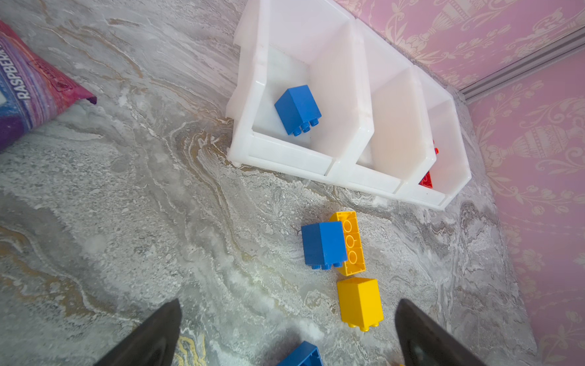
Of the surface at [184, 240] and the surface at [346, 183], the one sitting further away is the surface at [346, 183].
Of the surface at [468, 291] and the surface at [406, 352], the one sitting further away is the surface at [468, 291].
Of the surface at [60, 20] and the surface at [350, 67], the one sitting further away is the surface at [350, 67].
